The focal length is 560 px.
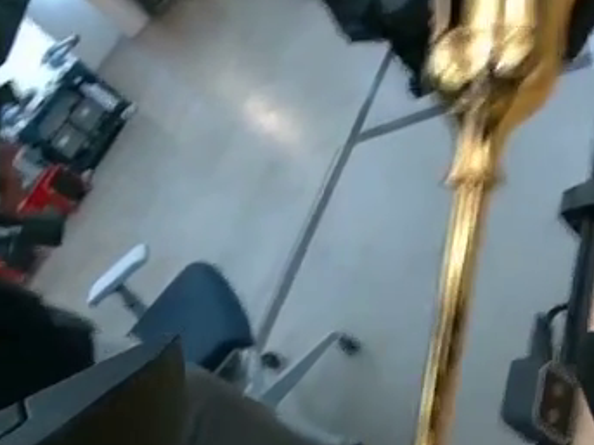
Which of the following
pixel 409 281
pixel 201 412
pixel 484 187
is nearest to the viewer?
pixel 484 187

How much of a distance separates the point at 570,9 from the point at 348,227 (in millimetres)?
2194

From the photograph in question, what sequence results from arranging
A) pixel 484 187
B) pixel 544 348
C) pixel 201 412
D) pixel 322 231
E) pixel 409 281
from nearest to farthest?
pixel 484 187
pixel 544 348
pixel 201 412
pixel 409 281
pixel 322 231

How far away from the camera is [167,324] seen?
158.7 centimetres

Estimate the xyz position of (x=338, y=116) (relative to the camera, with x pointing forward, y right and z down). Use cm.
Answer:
(298.3, 22.3, -55.1)

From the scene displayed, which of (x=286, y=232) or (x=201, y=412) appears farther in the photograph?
(x=286, y=232)

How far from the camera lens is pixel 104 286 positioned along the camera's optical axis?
1713mm

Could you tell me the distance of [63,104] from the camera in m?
5.726

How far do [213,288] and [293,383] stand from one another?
0.462 m

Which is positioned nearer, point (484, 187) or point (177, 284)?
point (484, 187)

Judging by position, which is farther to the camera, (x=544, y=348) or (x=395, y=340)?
(x=395, y=340)

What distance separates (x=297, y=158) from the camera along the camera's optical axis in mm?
3034

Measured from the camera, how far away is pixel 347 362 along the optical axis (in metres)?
1.810

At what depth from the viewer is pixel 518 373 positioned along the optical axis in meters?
0.355

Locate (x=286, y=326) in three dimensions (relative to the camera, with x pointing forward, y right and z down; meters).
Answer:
(2.176, -0.039, 0.410)

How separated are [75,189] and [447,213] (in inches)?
180.85

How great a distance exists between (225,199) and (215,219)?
0.145 meters

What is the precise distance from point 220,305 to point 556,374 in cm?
116.7

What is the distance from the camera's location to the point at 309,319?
209.9 cm

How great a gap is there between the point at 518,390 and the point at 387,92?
2.551 m

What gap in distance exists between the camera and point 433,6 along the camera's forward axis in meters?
0.104

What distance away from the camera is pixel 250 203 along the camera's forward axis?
310.9 cm

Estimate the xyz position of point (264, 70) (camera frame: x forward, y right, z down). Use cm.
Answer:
(428.4, -24.0, -113.2)
